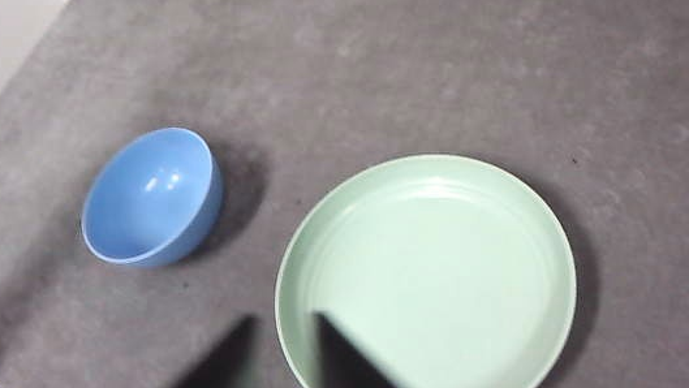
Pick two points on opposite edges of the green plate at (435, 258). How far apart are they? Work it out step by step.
Real span ≈ 19.6 cm
Opposite edges: (286, 253), (571, 321)
Apparent span = √((571 - 286)² + (321 - 253)²) = 293 px
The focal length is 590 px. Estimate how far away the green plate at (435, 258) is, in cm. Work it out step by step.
Depth = focal length × real span / apparent span = 590 × 19.6 / 293 = 39.5 cm
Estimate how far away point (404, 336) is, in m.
0.399
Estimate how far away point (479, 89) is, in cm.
48.1
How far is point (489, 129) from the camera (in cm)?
45.8
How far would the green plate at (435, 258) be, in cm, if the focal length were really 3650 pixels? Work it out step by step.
Depth = focal length × real span / apparent span = 3650 × 19.6 / 293 = 244.2 cm
